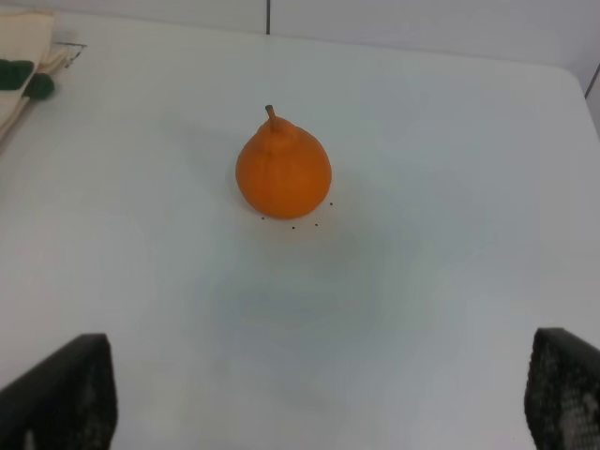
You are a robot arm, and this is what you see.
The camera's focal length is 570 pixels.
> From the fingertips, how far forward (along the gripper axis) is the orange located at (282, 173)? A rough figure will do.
34 cm.
